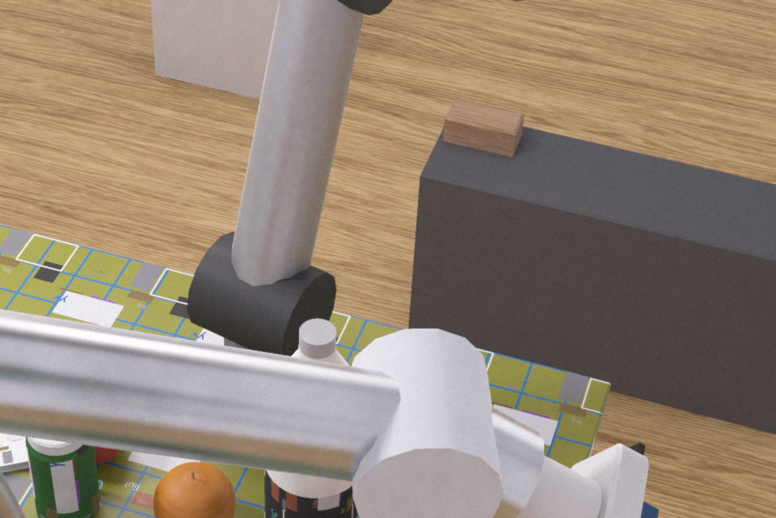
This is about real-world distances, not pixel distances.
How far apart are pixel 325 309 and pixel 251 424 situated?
1.981 feet

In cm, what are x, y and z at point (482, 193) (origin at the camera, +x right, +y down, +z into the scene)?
(15.2, -10.5, 263.2)

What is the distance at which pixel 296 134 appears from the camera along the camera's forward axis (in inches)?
57.14

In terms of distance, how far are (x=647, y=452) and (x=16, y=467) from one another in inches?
55.17

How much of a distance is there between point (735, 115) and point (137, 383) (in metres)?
2.666

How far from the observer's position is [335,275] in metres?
3.021

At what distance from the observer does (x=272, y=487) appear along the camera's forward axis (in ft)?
4.604

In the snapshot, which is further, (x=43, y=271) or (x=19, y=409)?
(x=43, y=271)

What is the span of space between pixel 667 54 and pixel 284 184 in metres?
2.261

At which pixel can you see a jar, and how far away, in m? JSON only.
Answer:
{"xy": [63, 478], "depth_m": 1.482}

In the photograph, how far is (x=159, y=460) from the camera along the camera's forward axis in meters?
1.608

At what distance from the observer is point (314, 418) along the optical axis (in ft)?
3.219

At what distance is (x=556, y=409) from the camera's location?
1.681 m

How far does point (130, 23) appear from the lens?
140.96 inches

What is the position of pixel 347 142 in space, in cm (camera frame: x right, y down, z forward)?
(-8.1, -23.7, 331.1)

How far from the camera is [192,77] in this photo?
3.414 m

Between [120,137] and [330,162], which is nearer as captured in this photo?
[330,162]

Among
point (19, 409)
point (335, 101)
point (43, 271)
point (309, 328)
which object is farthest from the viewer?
point (43, 271)
